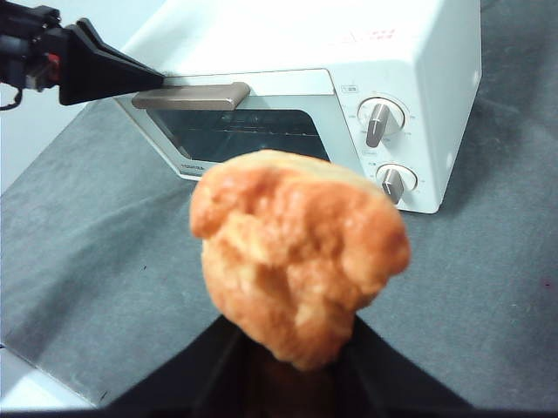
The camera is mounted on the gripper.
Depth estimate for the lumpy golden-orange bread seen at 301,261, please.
Looks like 81 mm.
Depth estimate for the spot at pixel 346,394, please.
Looks like 88 mm.
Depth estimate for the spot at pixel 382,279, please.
Looks like 82 mm.
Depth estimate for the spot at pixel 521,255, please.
Looks like 357 mm.
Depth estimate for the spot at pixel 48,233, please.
Looks like 673 mm.
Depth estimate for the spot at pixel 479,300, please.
Looks like 347 mm.
